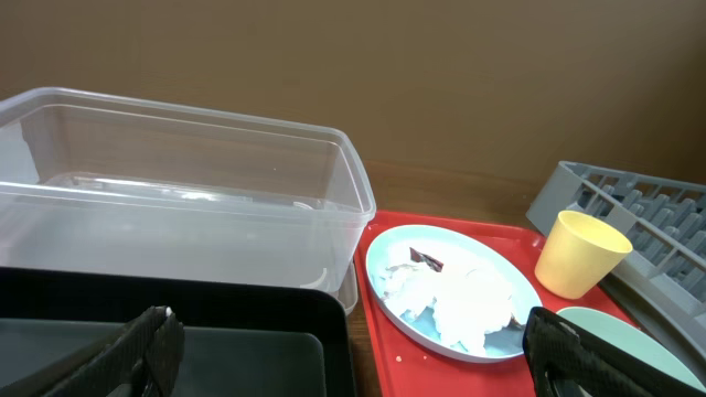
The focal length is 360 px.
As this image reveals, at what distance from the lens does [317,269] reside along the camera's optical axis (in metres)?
0.311

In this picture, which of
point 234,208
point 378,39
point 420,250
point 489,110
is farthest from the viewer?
point 489,110

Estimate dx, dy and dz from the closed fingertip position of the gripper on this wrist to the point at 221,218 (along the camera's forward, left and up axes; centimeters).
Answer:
(16.2, 9.4, 2.0)

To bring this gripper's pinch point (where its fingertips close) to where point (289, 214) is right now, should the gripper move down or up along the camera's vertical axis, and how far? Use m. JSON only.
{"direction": "up", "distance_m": 0.023}

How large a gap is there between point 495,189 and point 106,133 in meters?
0.604

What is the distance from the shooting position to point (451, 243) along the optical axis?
17.87 inches

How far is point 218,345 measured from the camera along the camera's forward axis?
26.8cm

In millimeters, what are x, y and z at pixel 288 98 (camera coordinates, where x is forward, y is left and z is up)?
(568, 103, 161)

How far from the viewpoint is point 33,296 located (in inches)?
9.71

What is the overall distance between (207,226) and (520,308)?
32.1 cm

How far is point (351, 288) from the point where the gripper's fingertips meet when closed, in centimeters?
25.3

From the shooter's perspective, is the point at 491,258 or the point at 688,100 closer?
the point at 491,258

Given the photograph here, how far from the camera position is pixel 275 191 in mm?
452

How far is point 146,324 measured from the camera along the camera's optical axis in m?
0.081

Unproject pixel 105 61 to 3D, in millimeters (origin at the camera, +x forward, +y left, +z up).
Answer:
(494, 346, 193)

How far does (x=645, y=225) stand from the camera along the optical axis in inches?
16.07

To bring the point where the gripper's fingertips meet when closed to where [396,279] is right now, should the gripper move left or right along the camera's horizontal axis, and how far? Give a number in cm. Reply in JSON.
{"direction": "right", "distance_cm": 4.3}

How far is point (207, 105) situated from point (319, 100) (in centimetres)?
17.3

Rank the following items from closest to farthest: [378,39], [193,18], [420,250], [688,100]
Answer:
[420,250] < [193,18] < [378,39] < [688,100]

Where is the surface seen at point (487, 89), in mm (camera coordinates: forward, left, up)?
(624, -234, 193)

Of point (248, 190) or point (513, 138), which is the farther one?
point (513, 138)

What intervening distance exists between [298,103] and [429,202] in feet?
0.859

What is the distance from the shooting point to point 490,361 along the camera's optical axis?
0.297 meters

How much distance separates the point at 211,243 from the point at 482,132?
0.553 metres

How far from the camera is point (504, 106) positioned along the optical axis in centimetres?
64.8

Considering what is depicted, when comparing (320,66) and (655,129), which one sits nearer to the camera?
(320,66)

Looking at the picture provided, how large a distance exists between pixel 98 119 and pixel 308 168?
0.228 m
